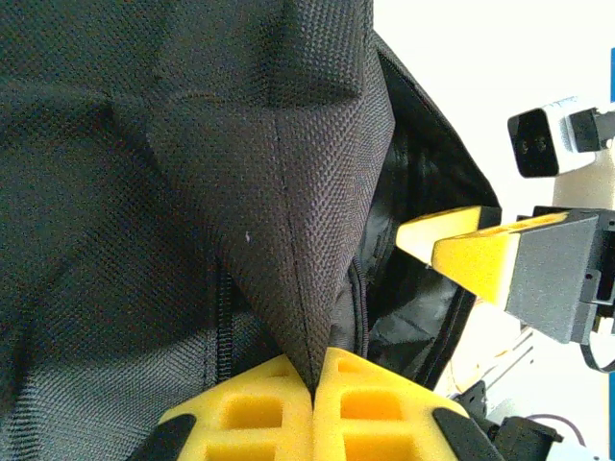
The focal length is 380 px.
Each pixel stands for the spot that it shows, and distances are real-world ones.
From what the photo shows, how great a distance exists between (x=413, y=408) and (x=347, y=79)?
0.208ft

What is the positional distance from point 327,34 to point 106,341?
0.294ft

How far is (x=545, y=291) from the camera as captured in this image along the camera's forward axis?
0.559 feet

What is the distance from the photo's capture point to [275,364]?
83 mm

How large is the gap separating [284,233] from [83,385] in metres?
0.068

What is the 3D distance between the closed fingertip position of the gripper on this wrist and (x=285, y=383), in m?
0.021

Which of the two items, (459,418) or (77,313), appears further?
(77,313)

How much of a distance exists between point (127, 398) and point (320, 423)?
0.211 feet

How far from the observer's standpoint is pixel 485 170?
1.992 feet

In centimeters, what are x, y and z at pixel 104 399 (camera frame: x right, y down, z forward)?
(-5.3, 4.4, 9.7)

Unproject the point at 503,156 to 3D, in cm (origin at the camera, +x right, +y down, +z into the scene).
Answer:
(33.3, -12.6, 64.1)

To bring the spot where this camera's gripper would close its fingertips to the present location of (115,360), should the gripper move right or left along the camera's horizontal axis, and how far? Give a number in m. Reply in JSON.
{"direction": "left", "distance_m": 0.051}

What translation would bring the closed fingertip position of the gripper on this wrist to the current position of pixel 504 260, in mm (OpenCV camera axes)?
(86, -21, 74)

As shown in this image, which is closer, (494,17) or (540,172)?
(540,172)

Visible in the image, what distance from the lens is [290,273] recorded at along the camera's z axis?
0.075 meters

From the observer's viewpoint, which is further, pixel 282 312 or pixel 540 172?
pixel 540 172

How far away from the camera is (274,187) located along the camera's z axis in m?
0.073

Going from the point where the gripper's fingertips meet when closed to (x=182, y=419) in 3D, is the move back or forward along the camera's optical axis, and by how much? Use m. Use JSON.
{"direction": "back", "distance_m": 0.031}

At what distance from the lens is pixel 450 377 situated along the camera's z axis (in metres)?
0.524

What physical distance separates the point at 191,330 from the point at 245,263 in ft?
0.132

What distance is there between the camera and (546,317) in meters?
0.172

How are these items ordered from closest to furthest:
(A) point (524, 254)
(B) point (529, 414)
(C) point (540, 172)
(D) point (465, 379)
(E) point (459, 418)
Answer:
(E) point (459, 418) → (A) point (524, 254) → (C) point (540, 172) → (D) point (465, 379) → (B) point (529, 414)

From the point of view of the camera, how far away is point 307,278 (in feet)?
0.248

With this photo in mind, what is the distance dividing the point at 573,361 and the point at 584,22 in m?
0.602

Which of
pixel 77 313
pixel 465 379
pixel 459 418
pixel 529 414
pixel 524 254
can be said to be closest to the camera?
pixel 459 418

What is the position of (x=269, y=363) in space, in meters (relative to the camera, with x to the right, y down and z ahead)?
(-0.008, 0.029, 0.083)

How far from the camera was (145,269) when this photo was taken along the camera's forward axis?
0.098 m
